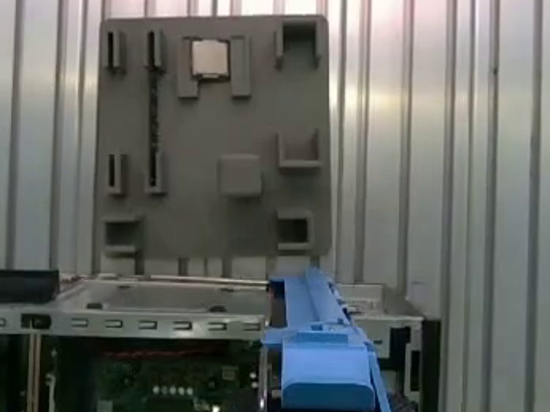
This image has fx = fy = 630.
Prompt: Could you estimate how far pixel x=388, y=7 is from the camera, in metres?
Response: 0.577 m

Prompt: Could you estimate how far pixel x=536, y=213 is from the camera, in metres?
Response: 0.580 m

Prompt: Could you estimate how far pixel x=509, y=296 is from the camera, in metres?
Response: 0.581 m

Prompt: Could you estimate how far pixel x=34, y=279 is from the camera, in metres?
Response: 0.434 m

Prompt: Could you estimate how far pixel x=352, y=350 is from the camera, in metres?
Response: 0.136 m

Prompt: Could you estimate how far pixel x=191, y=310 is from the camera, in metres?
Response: 0.414 m

